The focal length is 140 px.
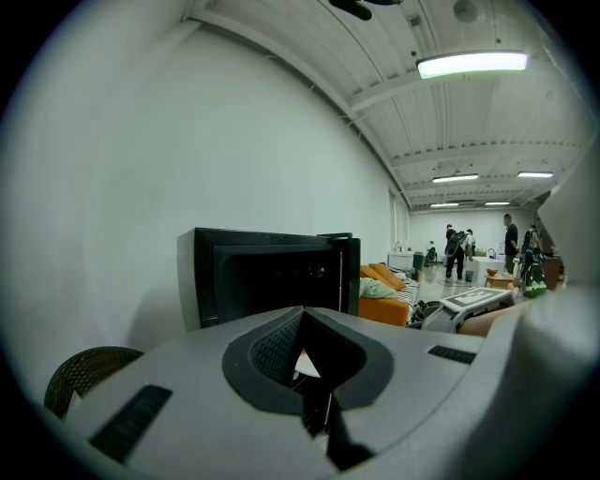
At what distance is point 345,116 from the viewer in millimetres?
1496

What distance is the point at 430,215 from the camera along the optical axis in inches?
174.69

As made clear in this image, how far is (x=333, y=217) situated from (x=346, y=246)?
949 millimetres

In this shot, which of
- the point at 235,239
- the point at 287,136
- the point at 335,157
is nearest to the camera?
the point at 235,239

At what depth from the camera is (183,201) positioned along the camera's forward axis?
523mm

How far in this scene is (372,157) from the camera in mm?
2249

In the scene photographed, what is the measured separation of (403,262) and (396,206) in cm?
209.4

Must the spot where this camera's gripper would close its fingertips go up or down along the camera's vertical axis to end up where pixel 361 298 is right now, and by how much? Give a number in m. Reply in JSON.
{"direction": "down", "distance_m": 0.502}

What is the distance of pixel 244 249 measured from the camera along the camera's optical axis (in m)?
0.187

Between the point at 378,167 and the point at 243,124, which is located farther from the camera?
the point at 378,167

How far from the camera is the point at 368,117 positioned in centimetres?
161.9

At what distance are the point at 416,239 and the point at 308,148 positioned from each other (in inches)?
231.83

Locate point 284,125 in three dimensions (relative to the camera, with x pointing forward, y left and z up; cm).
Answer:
(90.2, 13.4, 85.9)

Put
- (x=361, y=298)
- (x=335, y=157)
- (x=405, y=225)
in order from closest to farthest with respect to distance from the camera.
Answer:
(x=361, y=298), (x=335, y=157), (x=405, y=225)

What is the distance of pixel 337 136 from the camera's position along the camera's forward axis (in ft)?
4.670

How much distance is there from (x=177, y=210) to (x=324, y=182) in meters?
1.112

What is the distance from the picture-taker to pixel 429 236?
445.3 centimetres

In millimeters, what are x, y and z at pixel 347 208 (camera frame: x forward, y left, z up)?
(1499, -495, 329)

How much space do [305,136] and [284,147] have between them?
30.1 centimetres

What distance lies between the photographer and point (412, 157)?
7.530 ft

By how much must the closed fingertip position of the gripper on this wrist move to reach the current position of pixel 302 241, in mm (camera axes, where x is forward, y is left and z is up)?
(178, 8, 47)

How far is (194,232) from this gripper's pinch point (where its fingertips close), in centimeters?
14.5

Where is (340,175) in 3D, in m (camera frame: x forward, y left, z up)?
(1.423, -0.414, 0.675)

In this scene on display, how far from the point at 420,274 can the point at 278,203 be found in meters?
2.690

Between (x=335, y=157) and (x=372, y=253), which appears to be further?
(x=372, y=253)

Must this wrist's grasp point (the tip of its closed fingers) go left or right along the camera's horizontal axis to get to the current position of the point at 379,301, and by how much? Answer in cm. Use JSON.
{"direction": "right", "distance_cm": 65.6}

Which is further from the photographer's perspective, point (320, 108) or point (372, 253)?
point (372, 253)
